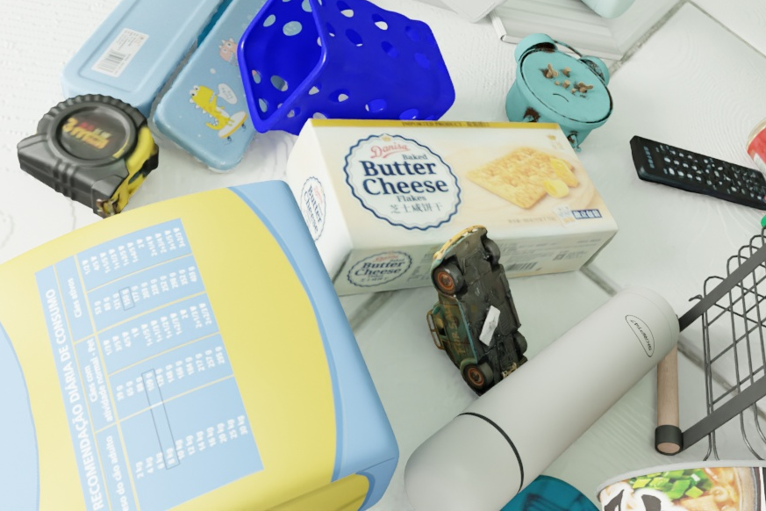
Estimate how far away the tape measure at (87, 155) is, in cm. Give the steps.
Edges: (46, 113), (139, 186)
Actual size ≈ 7.0 cm
Apparent size = √((139 - 46)² + (186 - 113)²) = 118 px
Focal length ≈ 810 px
Depth = focal length × actual size / apparent size = 810 × 7.0 / 118 = 48.1 cm
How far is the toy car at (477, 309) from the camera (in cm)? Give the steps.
Edges: (448, 240), (491, 388)
Actual size ≈ 9.4 cm
Apparent size = √((491 - 448)² + (388 - 240)²) = 154 px
Depth = focal length × actual size / apparent size = 810 × 9.4 / 154 = 49.4 cm
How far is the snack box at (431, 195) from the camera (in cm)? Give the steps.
Edges: (299, 210), (591, 180)
Actual size ≈ 20.1 cm
Apparent size = √((591 - 299)² + (210 - 180)²) = 294 px
Depth = focal length × actual size / apparent size = 810 × 20.1 / 294 = 55.4 cm
